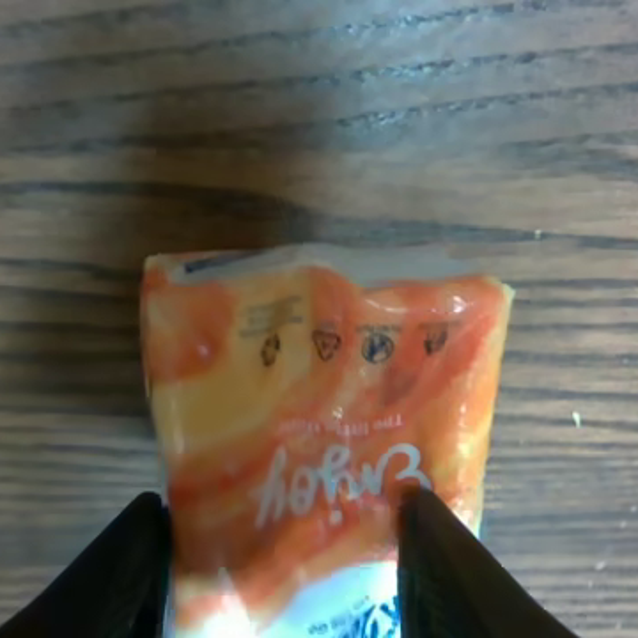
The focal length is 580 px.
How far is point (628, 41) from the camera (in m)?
0.091
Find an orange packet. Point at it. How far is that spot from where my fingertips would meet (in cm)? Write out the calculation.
Where the fingertips would meet: pixel (270, 524), depth ~ 9.5 cm
Orange packet: pixel (323, 346), depth ~ 8.1 cm
Ahead = object depth - fingertip depth = 8.1 - 9.5 = -1.4 cm
Right of the fingertips ~ 0.8 cm
Down from the fingertips ~ -3.0 cm
Distance = sqrt(ahead**2 + right**2 + down**2) = sqrt((-1.4)**2 + 0.8**2 + (-3.0)**2) = 3.4 cm
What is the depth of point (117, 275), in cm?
10.0
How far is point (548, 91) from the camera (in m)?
0.093
